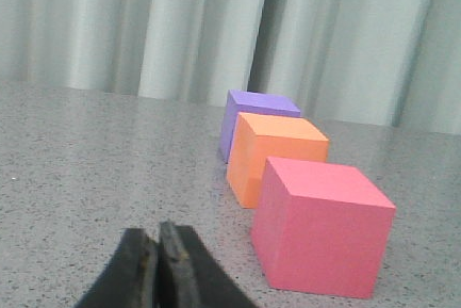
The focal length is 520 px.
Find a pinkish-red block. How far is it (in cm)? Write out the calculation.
Location: (322, 224)
Opposite edges: (255, 218), (387, 237)
Span in pixels = sqrt((387 - 255)**2 + (237 - 218)**2) = 133 px
Physical span ~ 8.1 cm
Distance = focal length * physical span / span in pixels = 520 * 8.1 / 133 = 31.7 cm
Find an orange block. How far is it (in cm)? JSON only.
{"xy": [263, 136], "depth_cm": 39.1}
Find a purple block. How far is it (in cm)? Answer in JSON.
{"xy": [239, 101], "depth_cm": 48.9}
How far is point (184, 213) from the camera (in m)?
0.385
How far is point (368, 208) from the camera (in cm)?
29.0
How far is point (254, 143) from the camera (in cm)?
39.4
